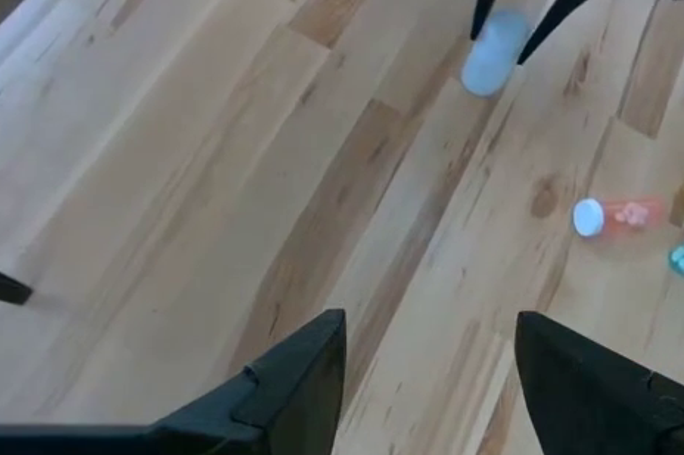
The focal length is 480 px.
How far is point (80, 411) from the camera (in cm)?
27.8
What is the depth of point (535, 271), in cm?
34.9
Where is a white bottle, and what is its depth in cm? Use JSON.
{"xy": [490, 64], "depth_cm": 34.3}
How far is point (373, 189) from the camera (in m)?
0.34
